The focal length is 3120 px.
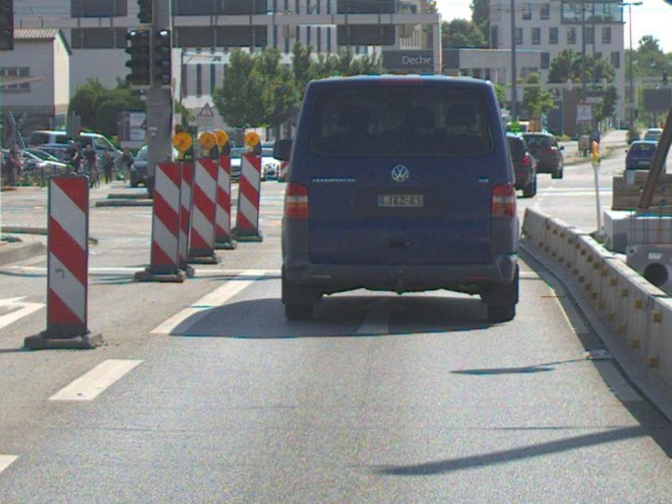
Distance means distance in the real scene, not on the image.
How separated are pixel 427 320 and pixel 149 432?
9.16 meters

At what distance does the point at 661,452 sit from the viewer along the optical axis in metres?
14.6

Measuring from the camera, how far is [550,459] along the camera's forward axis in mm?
14229

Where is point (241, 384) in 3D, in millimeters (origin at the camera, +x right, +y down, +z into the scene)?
(-559, 774, 18459)

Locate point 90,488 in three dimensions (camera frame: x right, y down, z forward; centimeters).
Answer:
(-103, 98, 1314)

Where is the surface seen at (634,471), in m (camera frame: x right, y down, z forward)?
(1.31, 0.96, 13.71)

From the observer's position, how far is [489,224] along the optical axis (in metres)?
23.7

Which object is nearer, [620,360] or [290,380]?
[290,380]

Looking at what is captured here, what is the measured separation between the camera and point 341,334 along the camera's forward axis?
75.3ft

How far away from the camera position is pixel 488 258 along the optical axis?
23645mm

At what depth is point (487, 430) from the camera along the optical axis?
51.1 ft

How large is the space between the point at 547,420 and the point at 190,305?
10.8 metres

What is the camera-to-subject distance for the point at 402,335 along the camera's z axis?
22.9m

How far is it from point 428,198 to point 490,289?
2.84 feet

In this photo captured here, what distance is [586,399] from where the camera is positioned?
56.9 feet

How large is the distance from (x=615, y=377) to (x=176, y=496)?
6555mm

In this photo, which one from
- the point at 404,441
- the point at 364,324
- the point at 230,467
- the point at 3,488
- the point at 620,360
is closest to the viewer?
the point at 3,488

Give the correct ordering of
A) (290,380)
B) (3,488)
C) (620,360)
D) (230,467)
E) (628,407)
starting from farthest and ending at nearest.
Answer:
(620,360)
(290,380)
(628,407)
(230,467)
(3,488)

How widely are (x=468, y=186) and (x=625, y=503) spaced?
1119cm

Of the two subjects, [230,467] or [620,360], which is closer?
[230,467]

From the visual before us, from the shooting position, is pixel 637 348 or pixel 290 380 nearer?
pixel 290 380

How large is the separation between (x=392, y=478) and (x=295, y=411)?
319 centimetres

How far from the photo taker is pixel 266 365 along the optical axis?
2006 centimetres
